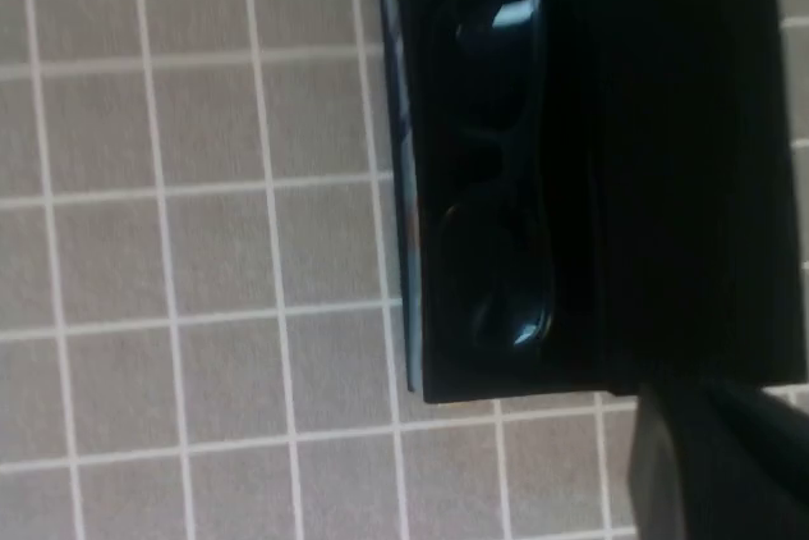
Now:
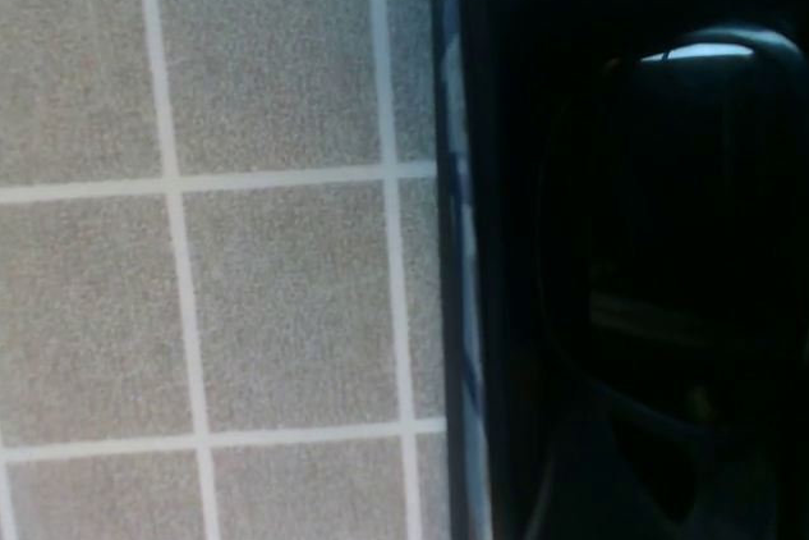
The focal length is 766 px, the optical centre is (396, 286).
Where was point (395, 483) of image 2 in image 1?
[368, 203]
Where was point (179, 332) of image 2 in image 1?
[254, 121]
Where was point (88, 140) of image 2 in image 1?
[210, 21]
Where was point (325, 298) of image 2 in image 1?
[330, 103]
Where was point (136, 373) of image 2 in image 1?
[231, 143]
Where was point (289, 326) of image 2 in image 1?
[311, 118]
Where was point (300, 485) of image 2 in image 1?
[318, 205]
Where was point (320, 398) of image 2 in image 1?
[327, 157]
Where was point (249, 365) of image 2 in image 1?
[291, 139]
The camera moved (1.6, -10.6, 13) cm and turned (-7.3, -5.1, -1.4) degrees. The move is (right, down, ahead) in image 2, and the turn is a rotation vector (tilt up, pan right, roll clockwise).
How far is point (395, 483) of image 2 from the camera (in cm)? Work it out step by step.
In image 1: (368, 203)
Lens distortion: small
Corrected for the turn = (368, 203) rotated by (7.3, 5.1, 1.4) degrees = (440, 102)
Parallax in y = 102 - 483 = -381 px
Pixels from centre = 102 - 286 = -184 px
Depth = (focal length * move down - pixels from centre * move ahead) / parallax = (766 * (-10.6) - (-184) * 13) / (-381) = (-8119.6 - (-2392)) / (-381) = -5727.6 / (-381) = 15.0 cm
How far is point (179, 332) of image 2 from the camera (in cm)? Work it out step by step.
In image 1: (254, 121)
Lens distortion: small
Corrected for the turn = (254, 121) rotated by (7.3, 5.1, 1.4) degrees = (325, 15)
Parallax in y = 15 - 332 = -317 px
Pixels from centre = 15 - 286 = -271 px
Depth = (focal length * move down - pixels from centre * move ahead) / parallax = (766 * (-10.6) - (-271) * 13) / (-317) = (-8119.6 - (-3523)) / (-317) = -4596.6 / (-317) = 14.5 cm
